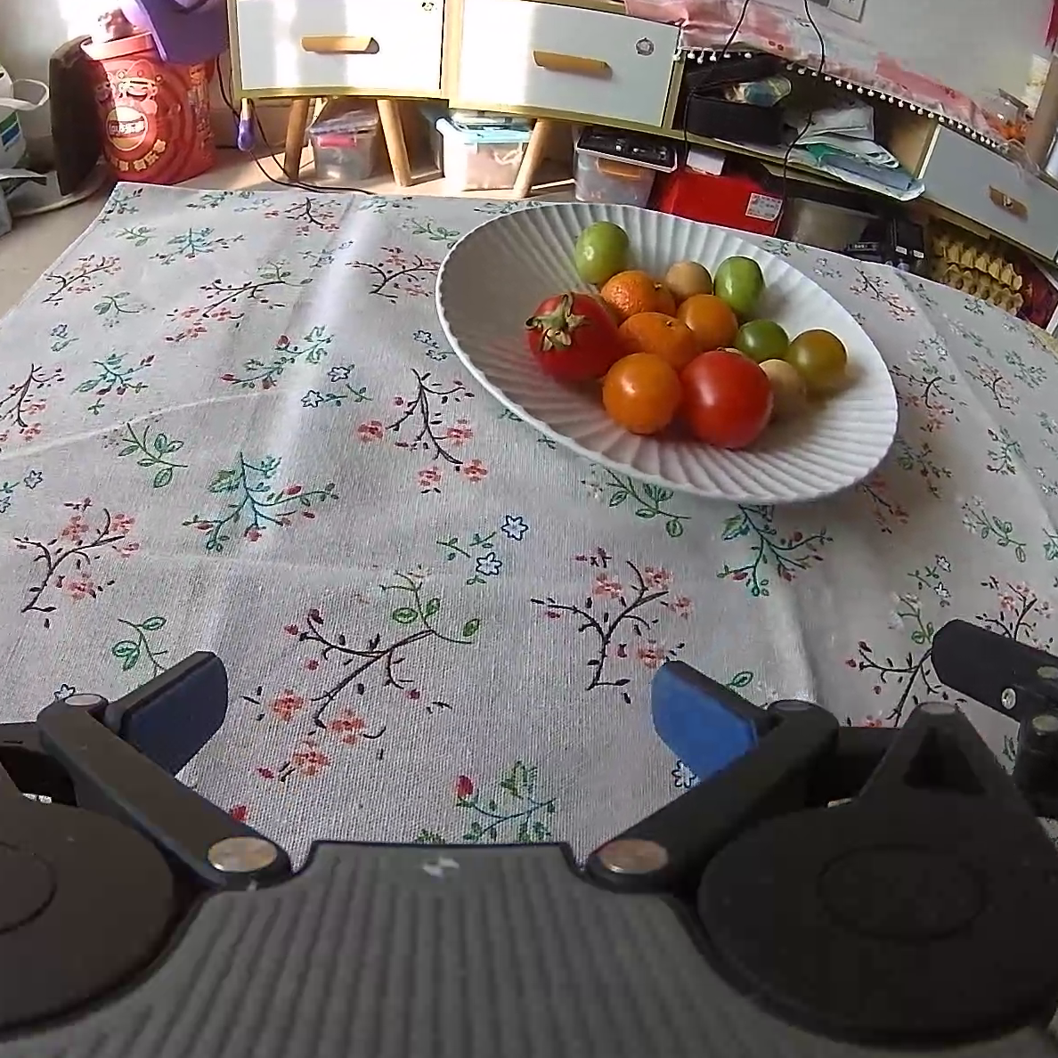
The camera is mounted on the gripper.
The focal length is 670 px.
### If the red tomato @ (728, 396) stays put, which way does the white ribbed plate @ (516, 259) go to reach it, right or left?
right

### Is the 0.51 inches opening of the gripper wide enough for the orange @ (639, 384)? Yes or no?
no

